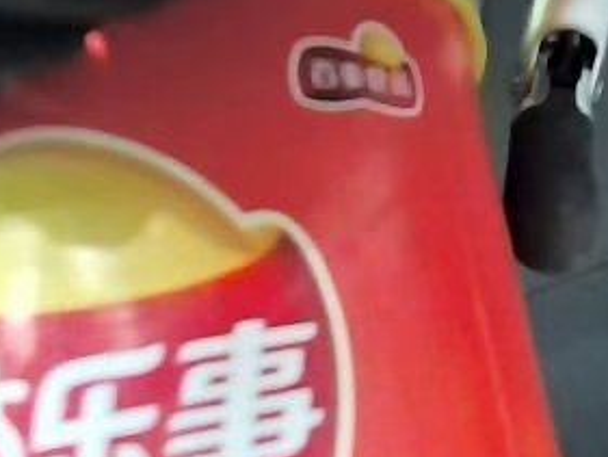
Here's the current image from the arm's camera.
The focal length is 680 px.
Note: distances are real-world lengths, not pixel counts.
* **the spot at <239, 115> to the spot at <338, 83> straight line:** 1 centimeter
* **distance from camera to the spot at <379, 146>:** 7 centimeters
* **camera-to-spot at <420, 141> distance:** 7 centimeters
* **the spot at <308, 447> distance to camera:** 6 centimeters
* **depth reading for the spot at <239, 115>:** 6 centimeters
* **viewer distance to the spot at <297, 53>:** 6 centimeters
* **the spot at <338, 83> camera range:** 7 centimeters
